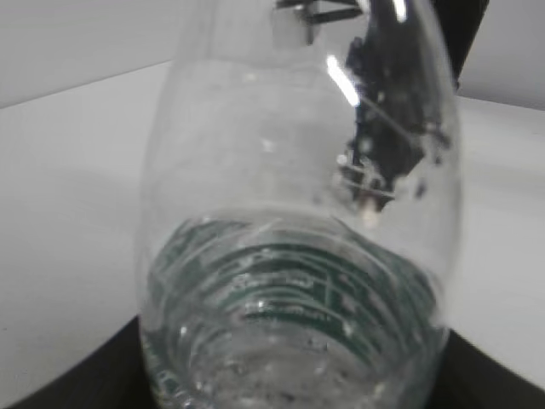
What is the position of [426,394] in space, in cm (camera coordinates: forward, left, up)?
(8.3, -3.0, -4.0)

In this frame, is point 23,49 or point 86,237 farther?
point 23,49

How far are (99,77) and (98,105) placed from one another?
107 mm

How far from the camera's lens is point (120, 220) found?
27.3 centimetres

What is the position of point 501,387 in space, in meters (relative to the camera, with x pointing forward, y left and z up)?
(0.070, -0.038, -0.033)

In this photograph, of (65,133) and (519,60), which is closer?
(65,133)

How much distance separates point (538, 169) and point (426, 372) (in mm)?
391

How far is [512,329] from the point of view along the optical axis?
0.216m

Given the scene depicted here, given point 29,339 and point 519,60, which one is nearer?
point 29,339

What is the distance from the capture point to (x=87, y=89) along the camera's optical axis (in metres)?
0.496

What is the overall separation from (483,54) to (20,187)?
59.9 cm

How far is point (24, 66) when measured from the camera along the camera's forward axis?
1.443ft

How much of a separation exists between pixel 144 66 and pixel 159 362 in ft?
1.931

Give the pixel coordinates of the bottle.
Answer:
(297, 256)

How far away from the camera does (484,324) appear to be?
8.60 inches

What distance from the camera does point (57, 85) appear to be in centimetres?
48.6

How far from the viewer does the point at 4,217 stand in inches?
10.32

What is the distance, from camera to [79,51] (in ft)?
1.644
